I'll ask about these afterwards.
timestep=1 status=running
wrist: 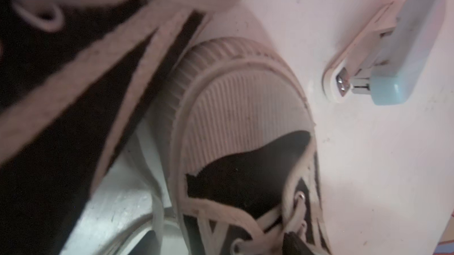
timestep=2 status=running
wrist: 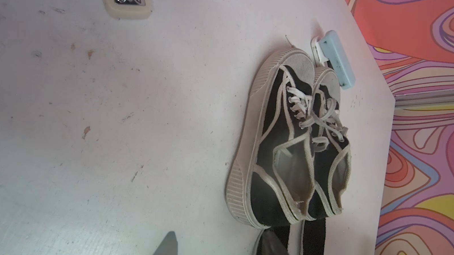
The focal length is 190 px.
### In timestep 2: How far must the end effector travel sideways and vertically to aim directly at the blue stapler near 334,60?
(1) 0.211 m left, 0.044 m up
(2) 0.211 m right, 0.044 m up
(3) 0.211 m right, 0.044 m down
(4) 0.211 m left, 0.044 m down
(2) 0.211 m right, 0.044 m up

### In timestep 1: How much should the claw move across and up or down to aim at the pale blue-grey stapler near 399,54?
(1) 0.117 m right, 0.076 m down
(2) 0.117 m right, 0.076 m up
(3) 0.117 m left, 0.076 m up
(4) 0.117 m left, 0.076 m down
(2) 0.117 m right, 0.076 m up

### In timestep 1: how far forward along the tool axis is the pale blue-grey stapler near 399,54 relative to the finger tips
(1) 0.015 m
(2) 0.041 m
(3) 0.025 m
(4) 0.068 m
(4) 0.068 m

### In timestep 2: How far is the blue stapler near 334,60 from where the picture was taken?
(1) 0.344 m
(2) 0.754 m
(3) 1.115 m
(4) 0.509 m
(1) 0.344 m

